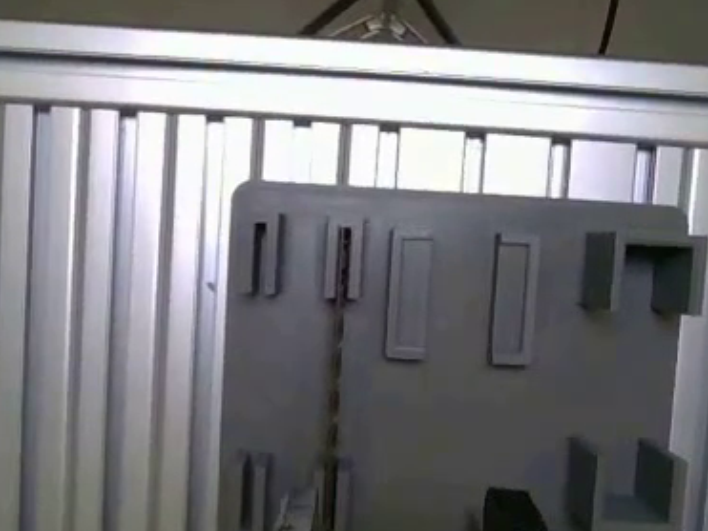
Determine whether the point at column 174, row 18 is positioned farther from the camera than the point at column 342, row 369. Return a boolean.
True
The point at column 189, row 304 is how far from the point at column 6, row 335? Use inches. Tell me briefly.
approx 3.4 inches
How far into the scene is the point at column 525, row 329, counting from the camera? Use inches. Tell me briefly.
The point at column 525, row 329 sits about 13.1 inches away.
